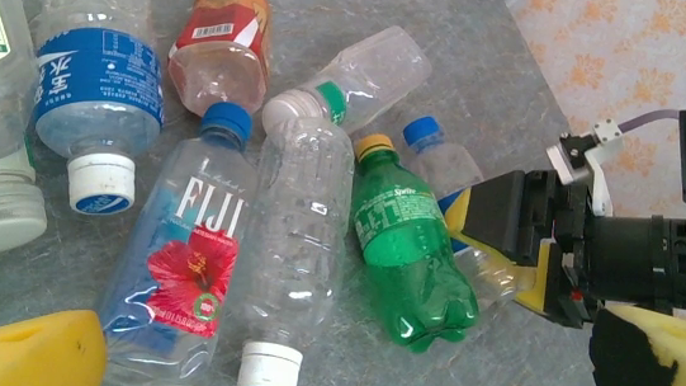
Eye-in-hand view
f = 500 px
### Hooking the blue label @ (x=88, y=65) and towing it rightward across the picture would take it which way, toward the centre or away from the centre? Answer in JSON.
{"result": "toward the centre"}

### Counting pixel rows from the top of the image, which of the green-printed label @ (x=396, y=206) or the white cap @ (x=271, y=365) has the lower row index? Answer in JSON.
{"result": "the green-printed label"}

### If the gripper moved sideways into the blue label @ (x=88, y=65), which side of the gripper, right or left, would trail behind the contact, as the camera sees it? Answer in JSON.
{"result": "right"}

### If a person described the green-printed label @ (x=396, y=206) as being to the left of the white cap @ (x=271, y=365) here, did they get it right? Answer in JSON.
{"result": "no"}

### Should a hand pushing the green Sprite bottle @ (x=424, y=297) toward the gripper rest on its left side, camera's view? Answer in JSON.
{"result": "no"}

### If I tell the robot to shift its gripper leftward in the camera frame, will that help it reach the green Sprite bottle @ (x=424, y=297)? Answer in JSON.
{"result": "no"}

